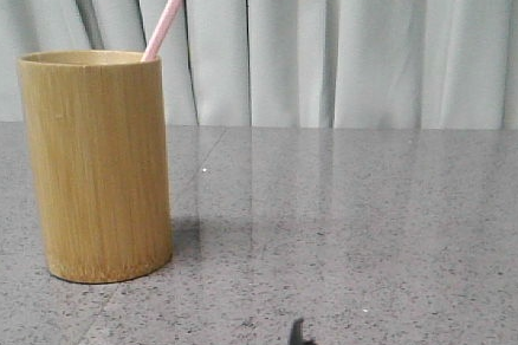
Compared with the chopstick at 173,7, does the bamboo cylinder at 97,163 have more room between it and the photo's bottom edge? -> no
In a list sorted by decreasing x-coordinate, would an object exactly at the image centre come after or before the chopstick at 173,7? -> before
